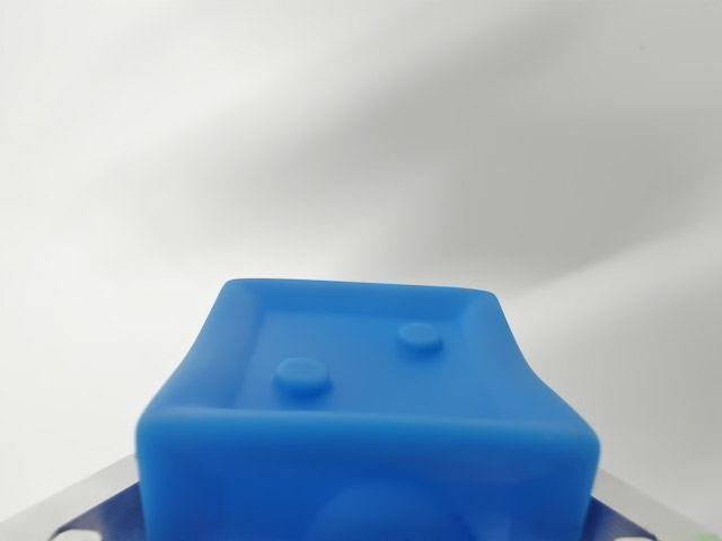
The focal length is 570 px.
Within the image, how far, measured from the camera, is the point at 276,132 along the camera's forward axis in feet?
0.652

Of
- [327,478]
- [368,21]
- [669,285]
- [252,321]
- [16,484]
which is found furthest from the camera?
[16,484]

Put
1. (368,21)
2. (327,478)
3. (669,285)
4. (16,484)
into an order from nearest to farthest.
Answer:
(327,478) < (368,21) < (669,285) < (16,484)

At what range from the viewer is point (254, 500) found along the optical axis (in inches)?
2.83

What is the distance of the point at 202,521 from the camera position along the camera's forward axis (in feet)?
0.242

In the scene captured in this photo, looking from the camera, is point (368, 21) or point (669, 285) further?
point (669, 285)

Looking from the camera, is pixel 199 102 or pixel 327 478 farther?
pixel 199 102

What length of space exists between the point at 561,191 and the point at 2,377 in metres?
0.226

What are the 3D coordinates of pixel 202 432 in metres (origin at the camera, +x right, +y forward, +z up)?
(-0.020, 0.069, -0.019)

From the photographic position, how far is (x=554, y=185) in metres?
0.203

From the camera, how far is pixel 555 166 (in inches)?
7.91

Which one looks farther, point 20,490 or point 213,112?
point 20,490

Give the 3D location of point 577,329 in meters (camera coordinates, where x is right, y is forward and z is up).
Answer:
(0.079, 0.219, -0.022)

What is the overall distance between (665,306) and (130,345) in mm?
204

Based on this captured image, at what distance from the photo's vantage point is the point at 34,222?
209mm

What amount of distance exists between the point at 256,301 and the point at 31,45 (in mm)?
153

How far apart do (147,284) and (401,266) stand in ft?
0.314

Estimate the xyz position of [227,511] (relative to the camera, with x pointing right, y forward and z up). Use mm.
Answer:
(-18, 73, -30)

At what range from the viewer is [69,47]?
191mm

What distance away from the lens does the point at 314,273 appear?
213 mm

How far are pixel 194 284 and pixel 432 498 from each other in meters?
0.163

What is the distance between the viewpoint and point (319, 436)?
0.069 meters
